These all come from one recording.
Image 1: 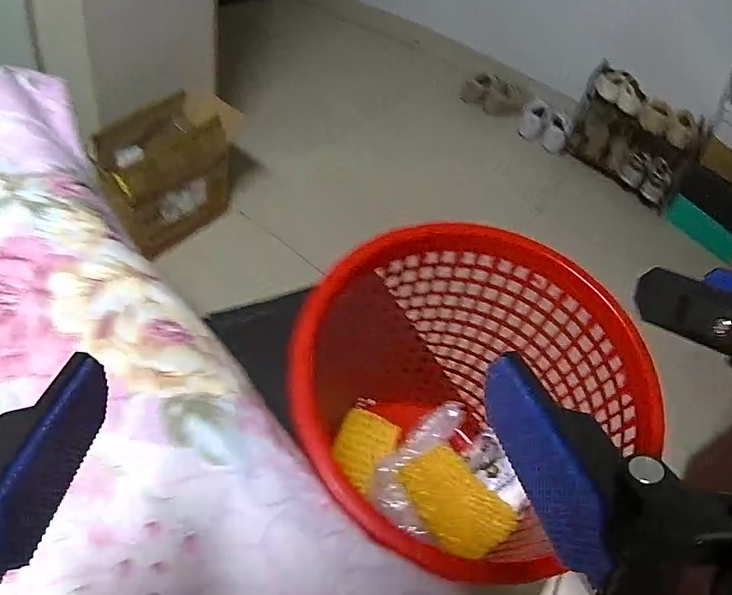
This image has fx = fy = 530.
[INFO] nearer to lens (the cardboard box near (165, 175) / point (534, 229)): the cardboard box near (165, 175)
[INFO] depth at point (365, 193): 52.2 inches
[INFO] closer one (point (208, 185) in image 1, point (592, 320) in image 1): point (592, 320) in image 1
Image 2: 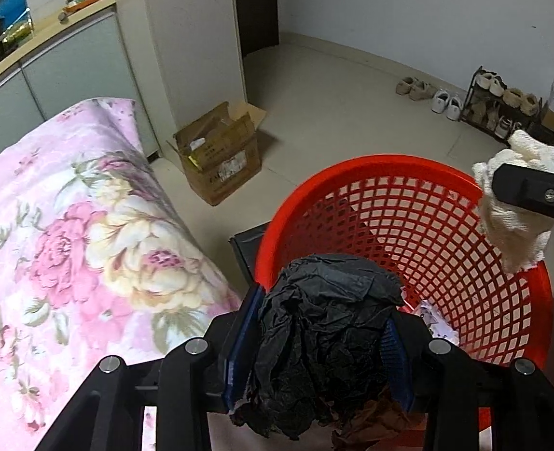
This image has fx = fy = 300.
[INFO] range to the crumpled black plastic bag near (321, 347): 3.4 inches
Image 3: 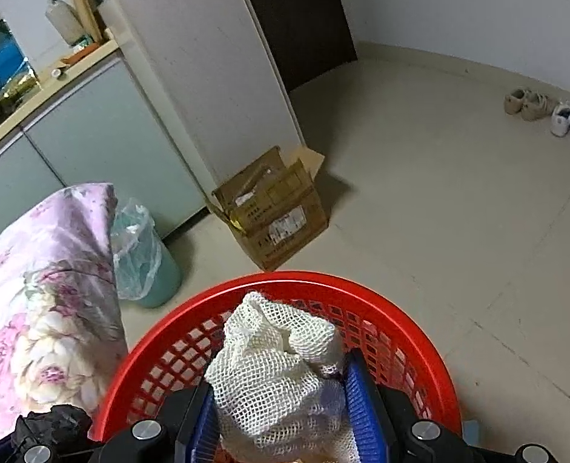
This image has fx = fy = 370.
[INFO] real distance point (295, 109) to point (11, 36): 56.6 inches
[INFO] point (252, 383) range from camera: 4.0 inches
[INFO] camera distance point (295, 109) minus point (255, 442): 70.0 inches
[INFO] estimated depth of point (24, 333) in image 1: 7.7 inches
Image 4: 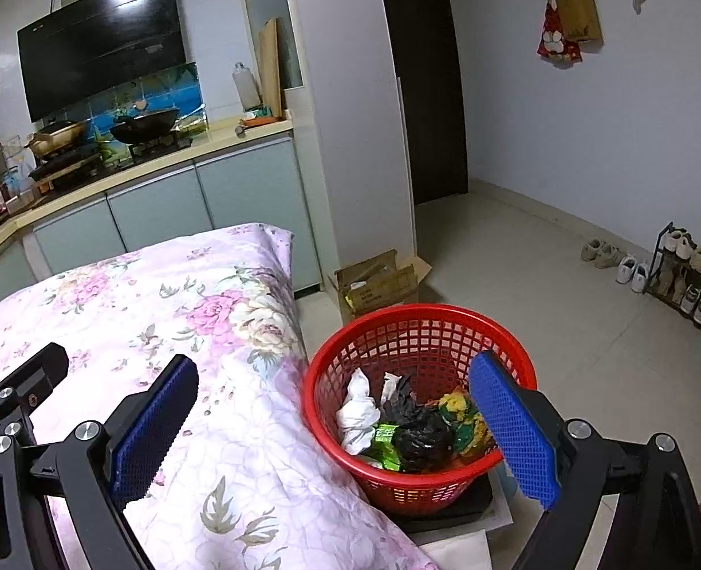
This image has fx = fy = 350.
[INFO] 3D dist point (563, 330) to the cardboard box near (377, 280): 29.3 inches
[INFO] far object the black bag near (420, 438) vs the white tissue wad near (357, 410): the white tissue wad
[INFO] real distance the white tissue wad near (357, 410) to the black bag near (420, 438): 2.8 inches
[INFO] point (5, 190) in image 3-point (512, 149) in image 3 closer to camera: point (5, 190) in image 3
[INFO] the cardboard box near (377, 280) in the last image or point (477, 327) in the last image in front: point (477, 327) in the last image
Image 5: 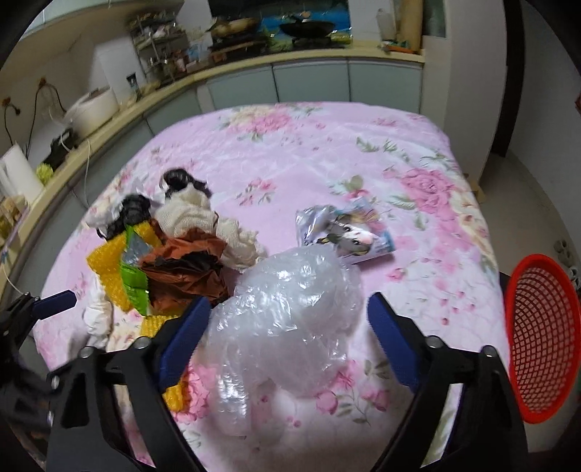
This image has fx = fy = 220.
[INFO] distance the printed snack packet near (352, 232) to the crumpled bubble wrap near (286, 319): 3.7 inches
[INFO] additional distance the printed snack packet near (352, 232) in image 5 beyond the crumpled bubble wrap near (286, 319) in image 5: 2.6 inches
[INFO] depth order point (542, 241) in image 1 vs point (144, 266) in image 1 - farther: point (542, 241) in image 1
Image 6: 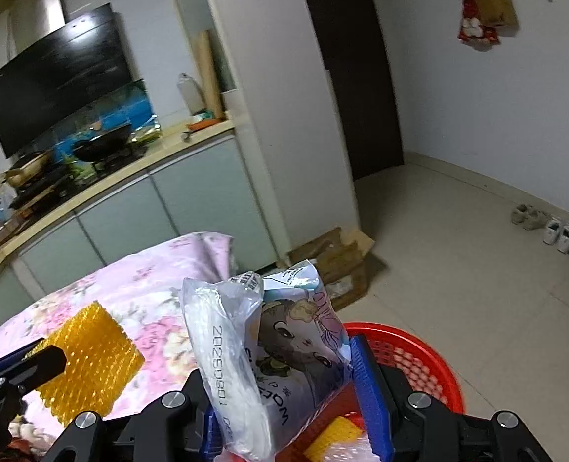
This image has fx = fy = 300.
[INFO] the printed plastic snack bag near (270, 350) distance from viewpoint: 3.6 inches
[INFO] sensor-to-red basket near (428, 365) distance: 9.4 inches
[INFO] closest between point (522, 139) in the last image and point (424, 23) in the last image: point (522, 139) in the last image
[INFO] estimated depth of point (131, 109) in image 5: 24.7 inches
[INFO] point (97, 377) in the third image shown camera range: 9.2 inches
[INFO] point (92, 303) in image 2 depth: 5.7 inches
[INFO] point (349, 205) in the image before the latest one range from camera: 8.5 inches
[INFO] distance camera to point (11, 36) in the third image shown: 42.9 inches
